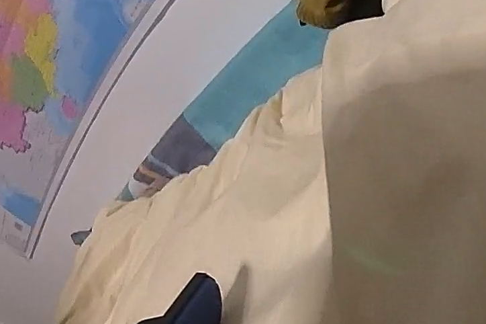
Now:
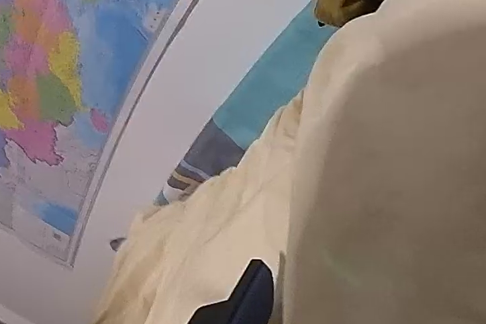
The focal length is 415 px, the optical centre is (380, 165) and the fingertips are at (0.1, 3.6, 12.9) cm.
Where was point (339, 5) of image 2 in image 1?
[323, 5]
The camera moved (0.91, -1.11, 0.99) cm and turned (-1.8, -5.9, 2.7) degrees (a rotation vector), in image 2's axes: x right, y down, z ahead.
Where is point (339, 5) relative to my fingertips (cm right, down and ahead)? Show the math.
Same point in image 1: (323, 5)
Lens distortion: too large to triangulate
Depth ≈ 23.7 cm
Right of the camera ≈ -2.5 cm
Down from the camera ≈ -9.7 cm
From the fingertips = (right, down, depth) - fingertips = (-2.5, -9.7, 23.7) - (0.1, 3.6, 12.9) = (-2.6, -13.3, 10.8) cm
Between the fingers? no
